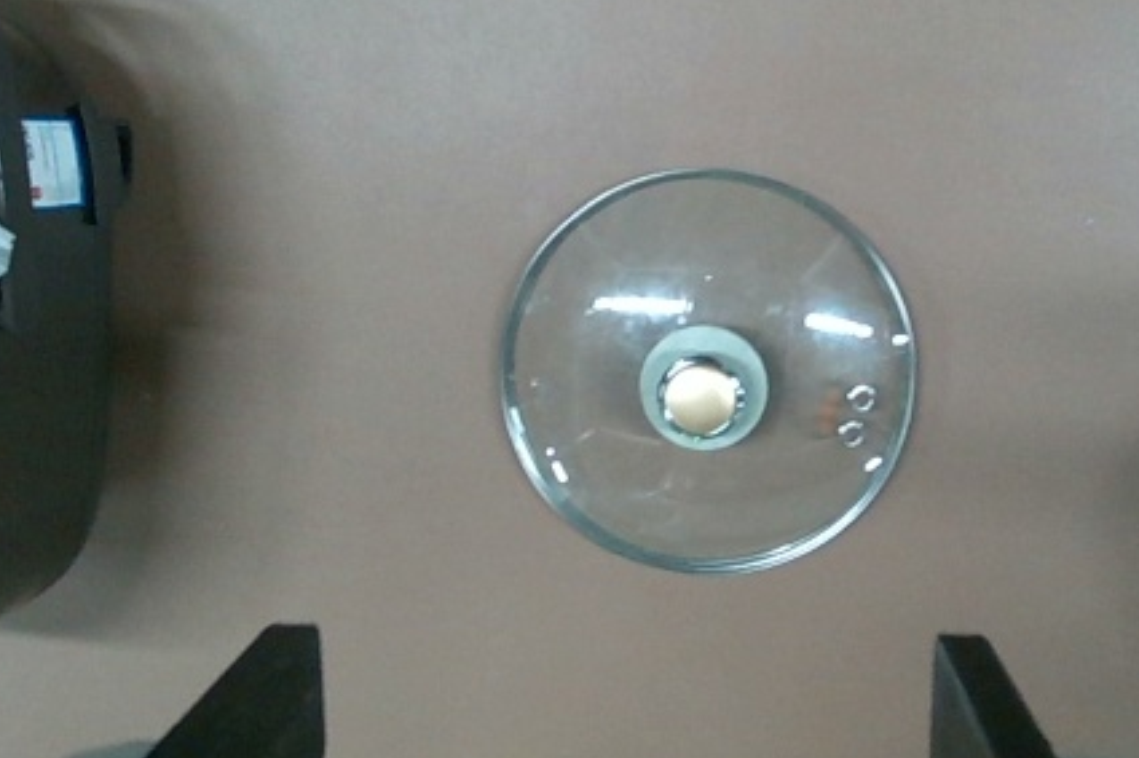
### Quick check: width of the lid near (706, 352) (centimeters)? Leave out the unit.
23.9

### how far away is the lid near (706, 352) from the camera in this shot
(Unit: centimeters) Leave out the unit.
55.9

